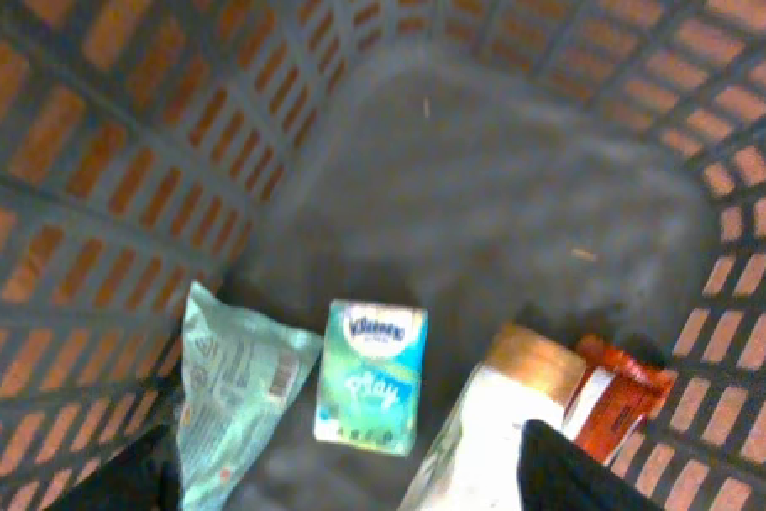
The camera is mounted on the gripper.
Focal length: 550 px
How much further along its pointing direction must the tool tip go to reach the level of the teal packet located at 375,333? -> 17.1 centimeters ahead.
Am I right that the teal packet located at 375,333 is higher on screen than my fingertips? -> Yes.
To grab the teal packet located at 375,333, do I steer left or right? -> I'd say right.
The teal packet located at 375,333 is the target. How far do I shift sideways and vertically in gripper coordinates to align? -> It's 1.2 centimeters to the right and 8.9 centimeters down.
